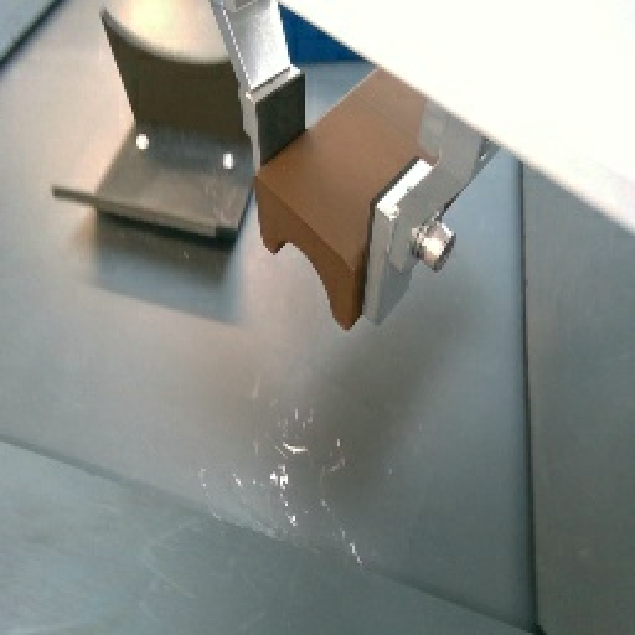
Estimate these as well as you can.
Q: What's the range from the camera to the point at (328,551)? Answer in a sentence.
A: The distance between the lens and the point at (328,551) is 203 mm.
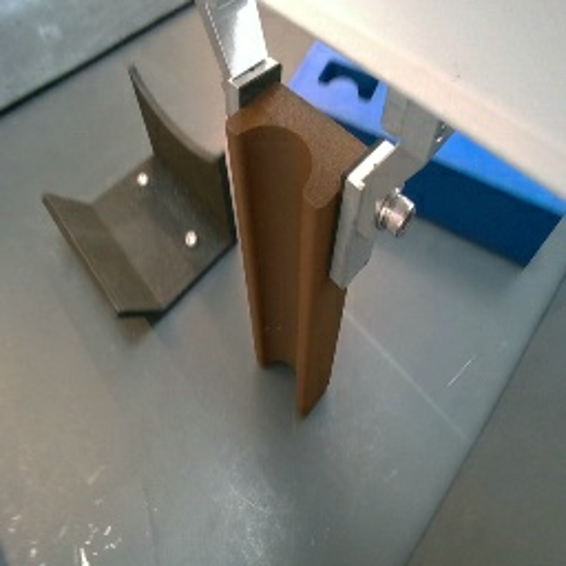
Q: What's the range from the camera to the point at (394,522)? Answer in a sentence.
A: The distance between the lens and the point at (394,522) is 209 mm.
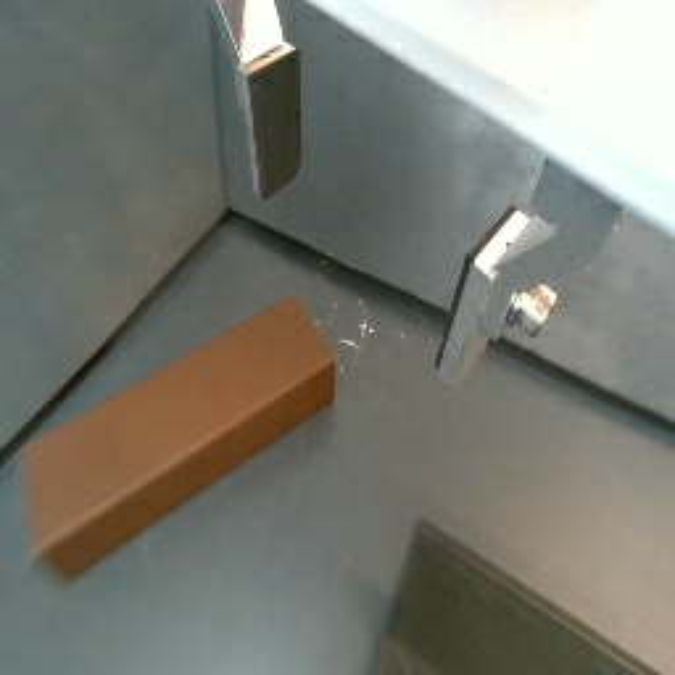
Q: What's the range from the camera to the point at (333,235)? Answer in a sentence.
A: The distance between the lens and the point at (333,235) is 293 mm.
